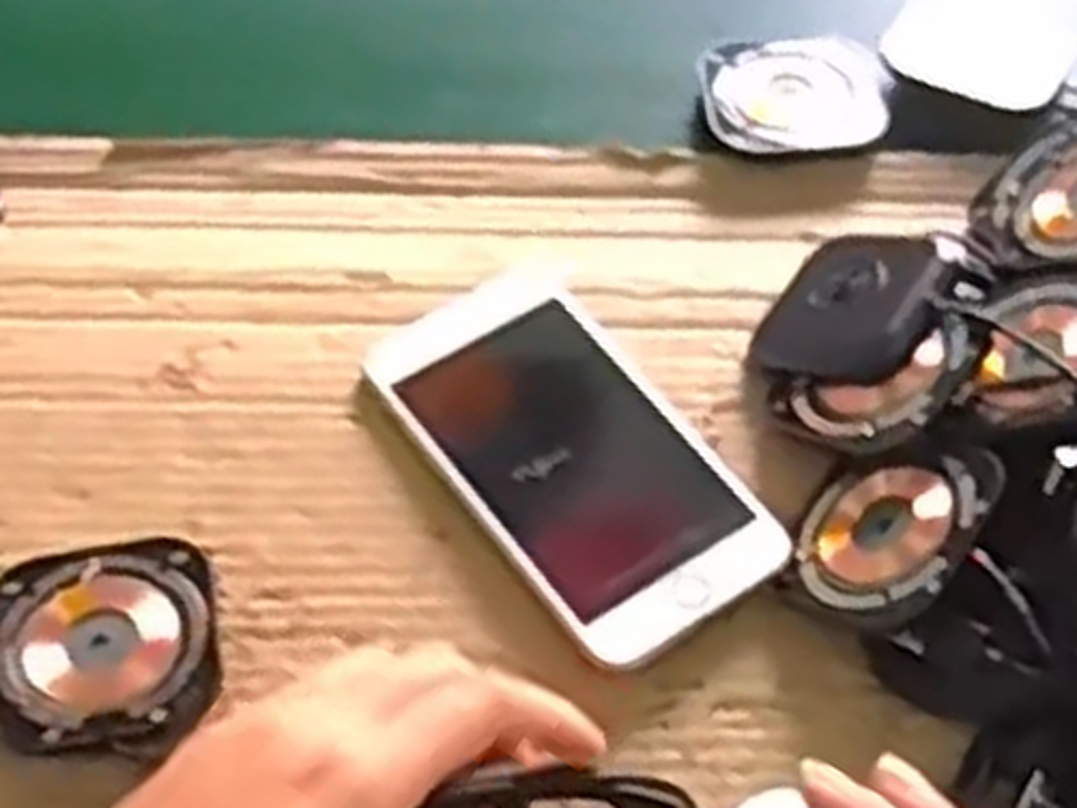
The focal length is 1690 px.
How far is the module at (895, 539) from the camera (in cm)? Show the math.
Edge pixels: (961, 447), (856, 630)
Actual size ~ 5.9 cm
Size in the image = sqrt((961 - 856)**2 + (630 - 447)**2) = 211 px
Distance from the camera = focal length * actual size / size in the image = 1690 * 5.9 / 211 = 47.3 cm
